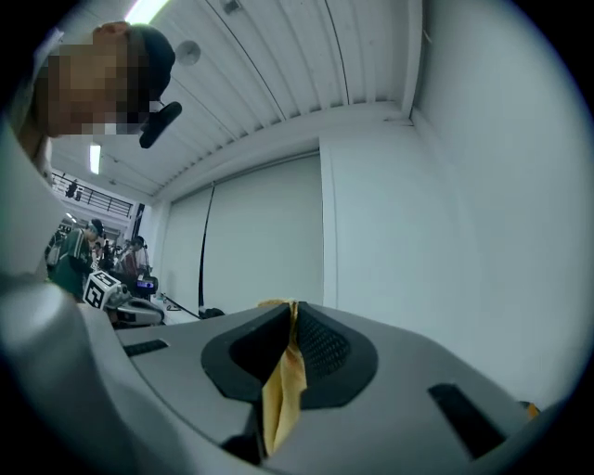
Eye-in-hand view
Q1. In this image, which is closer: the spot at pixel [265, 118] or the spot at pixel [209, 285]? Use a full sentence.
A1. Of the spot at pixel [265, 118] and the spot at pixel [209, 285], the camera is closer to the spot at pixel [265, 118].

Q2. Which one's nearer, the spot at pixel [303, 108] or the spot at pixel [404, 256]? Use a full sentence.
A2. Of the two, the spot at pixel [303, 108] and the spot at pixel [404, 256], the one nearest the camera is the spot at pixel [404, 256].

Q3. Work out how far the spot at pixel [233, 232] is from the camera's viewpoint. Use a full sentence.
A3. The camera is separated from the spot at pixel [233, 232] by 1.74 meters.

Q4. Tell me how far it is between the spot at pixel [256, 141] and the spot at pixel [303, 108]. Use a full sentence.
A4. The 3D distance between the spot at pixel [256, 141] and the spot at pixel [303, 108] comes to 0.72 meters.

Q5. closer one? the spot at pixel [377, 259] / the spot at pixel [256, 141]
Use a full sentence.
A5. Of the spot at pixel [377, 259] and the spot at pixel [256, 141], the lower depth value goes to the spot at pixel [377, 259].

